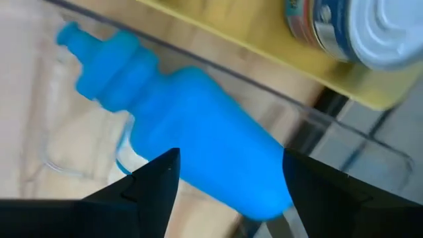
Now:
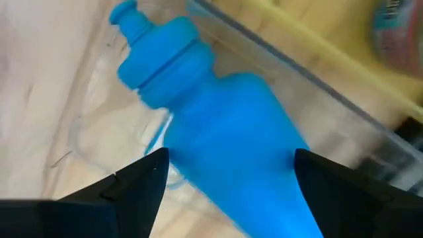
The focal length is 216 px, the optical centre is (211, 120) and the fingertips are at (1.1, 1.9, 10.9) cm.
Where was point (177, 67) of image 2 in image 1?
[128, 74]
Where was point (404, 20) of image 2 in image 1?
[301, 10]
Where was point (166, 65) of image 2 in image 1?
[118, 73]
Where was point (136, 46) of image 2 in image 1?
[87, 62]
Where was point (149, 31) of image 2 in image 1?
[97, 47]
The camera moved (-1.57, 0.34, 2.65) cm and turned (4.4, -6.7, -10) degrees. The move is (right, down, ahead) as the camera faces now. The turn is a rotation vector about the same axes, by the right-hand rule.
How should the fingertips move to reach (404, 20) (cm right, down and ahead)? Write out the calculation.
Same point in image 1: (301, 10)
Lens distortion: small
With the camera's turn undone = (301, 10) rotated by (-4.4, 6.7, 10) degrees = (346, 44)
Parallax in x = 346 - 404 = -58 px
Pixels from centre = 346 - 211 = 135 px
Depth = (focal length * move right - pixels from centre * move ahead) / parallax = (216 * (-1.57) - 135 * 2.65) / (-58) = (-339.12 - 357.75) / (-58) = -696.87 / (-58) = 12.0 cm
Right of the camera = (x - centre x) * depth / focal length = (404 - 211) * 12.0 / 216 = 10.7 cm
Down from the camera = (y - centre y) * depth / focal length = (20 - 120) * 12.0 / 216 = -5.6 cm
From the fingertips = (right, down, depth) - fingertips = (10.7, -5.6, 12.0) - (1.1, 1.9, 10.9) = (9.6, -7.5, 1.1) cm
Between the fingers? no
